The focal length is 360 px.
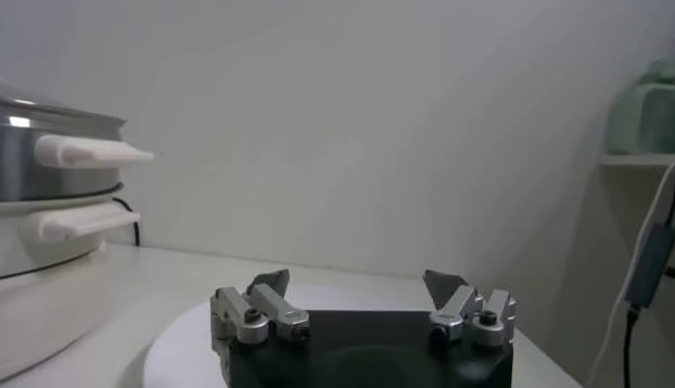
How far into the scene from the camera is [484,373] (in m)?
0.13

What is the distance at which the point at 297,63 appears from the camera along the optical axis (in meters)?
0.62

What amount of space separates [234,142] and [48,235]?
0.39 m

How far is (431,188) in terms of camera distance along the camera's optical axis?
657mm

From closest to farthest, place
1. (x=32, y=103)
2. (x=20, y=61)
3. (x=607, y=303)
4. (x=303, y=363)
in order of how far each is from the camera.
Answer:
1. (x=303, y=363)
2. (x=32, y=103)
3. (x=20, y=61)
4. (x=607, y=303)

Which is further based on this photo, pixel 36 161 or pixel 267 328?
pixel 36 161

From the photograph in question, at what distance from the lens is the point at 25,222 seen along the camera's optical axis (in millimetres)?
271

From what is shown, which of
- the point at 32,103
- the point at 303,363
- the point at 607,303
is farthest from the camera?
the point at 607,303

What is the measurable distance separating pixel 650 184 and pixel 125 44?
39.47 inches

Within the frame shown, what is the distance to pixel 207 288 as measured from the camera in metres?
0.51

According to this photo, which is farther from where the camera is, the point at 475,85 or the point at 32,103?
the point at 475,85

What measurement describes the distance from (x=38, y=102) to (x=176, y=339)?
0.23 metres

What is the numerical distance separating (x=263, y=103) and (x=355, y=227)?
27.9 cm

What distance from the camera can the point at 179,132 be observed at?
63.8 centimetres

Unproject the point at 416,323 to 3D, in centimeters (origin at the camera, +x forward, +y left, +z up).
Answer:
(16.4, -3.6, -6.0)

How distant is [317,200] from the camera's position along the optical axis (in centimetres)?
65.3

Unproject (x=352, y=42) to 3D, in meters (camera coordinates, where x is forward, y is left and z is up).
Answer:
(0.621, -0.026, 0.264)

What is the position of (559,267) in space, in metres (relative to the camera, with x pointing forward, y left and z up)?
(0.686, -0.435, -0.144)

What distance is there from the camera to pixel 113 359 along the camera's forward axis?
1.090 ft

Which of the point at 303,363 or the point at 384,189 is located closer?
the point at 303,363

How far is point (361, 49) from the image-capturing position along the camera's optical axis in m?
0.62

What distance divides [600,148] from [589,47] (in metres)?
0.19

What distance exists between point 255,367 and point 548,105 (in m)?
0.70
